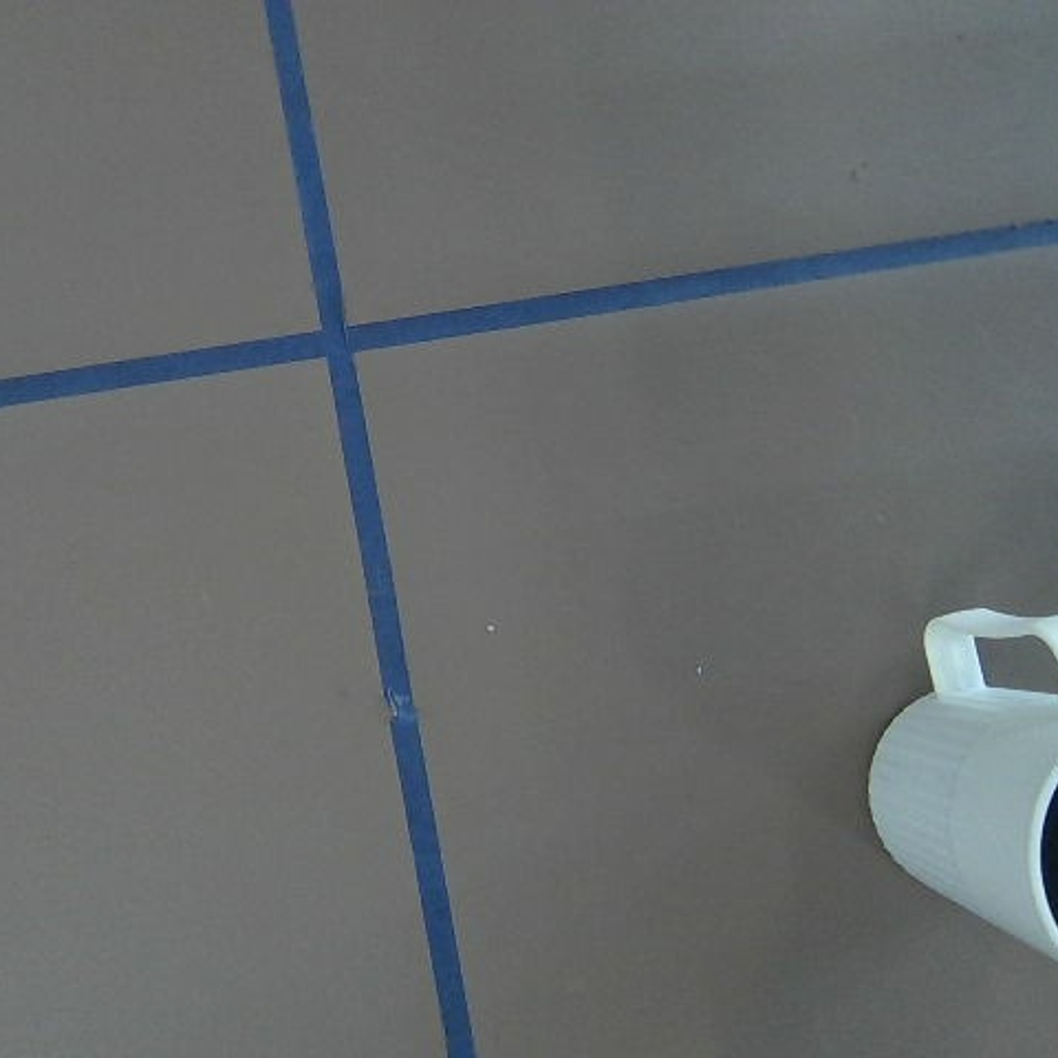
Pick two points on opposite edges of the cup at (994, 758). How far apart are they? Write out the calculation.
Physical size ≈ 10.3 cm
Edge pixels: (994, 611), (994, 922)
Apparent size = 922 - 611 = 311 px
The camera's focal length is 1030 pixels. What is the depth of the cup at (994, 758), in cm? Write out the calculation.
Depth = focal length × physical size / apparent size = 1030 × 10.3 / 311 = 34.1 cm
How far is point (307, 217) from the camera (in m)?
0.375
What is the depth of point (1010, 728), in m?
0.323
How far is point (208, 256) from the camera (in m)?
0.371
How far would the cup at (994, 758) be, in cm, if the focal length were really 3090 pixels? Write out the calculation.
Depth = focal length × physical size / apparent size = 3090 × 10.3 / 311 = 102.3 cm
